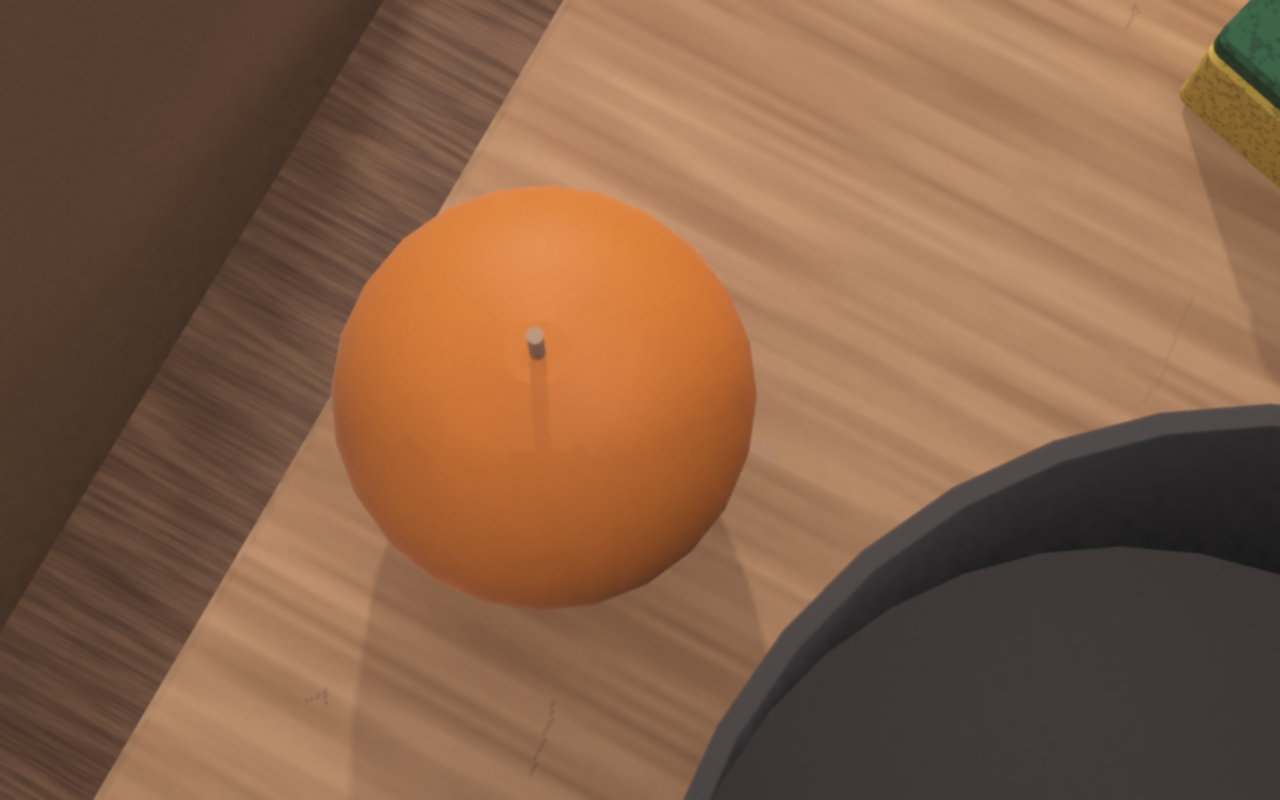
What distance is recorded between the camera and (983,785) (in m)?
0.370

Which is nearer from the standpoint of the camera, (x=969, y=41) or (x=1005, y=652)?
(x=1005, y=652)

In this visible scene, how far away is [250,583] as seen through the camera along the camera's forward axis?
38.0 centimetres

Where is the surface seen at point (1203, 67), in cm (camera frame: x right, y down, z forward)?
(9.8, -5.8, 38.3)

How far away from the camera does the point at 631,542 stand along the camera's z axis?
334mm

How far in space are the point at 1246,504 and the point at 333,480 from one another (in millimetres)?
154

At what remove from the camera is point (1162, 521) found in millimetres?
355

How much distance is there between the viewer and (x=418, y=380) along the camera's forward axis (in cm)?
32.8

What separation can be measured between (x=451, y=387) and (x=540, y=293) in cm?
1.9

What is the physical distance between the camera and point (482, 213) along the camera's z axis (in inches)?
13.39

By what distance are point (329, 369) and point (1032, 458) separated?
1.002 m

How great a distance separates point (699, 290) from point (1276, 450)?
0.090 metres

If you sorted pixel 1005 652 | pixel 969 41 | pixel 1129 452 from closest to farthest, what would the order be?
pixel 1129 452
pixel 1005 652
pixel 969 41

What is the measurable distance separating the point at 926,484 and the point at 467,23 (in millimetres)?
968

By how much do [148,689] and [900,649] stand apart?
915 mm

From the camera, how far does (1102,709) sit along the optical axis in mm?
373

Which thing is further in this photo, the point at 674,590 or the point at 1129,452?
the point at 674,590

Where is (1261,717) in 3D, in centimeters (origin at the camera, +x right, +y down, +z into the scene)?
(10.6, 5.4, 37.3)

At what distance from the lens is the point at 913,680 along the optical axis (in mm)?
373

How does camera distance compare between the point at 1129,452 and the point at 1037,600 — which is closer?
the point at 1129,452

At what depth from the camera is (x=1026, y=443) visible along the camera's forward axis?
387 mm

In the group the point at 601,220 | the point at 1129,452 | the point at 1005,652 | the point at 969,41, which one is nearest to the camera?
the point at 1129,452

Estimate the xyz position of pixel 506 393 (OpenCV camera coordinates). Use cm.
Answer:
(-2.0, -0.1, 32.4)
